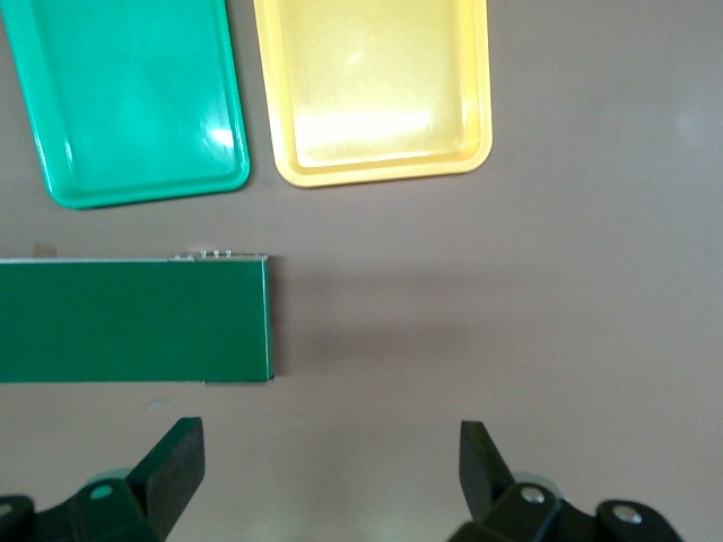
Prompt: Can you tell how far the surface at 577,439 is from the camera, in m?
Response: 0.630 m.

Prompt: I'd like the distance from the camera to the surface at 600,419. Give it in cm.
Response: 62.4 cm.

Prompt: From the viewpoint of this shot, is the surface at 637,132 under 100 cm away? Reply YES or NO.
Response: YES.

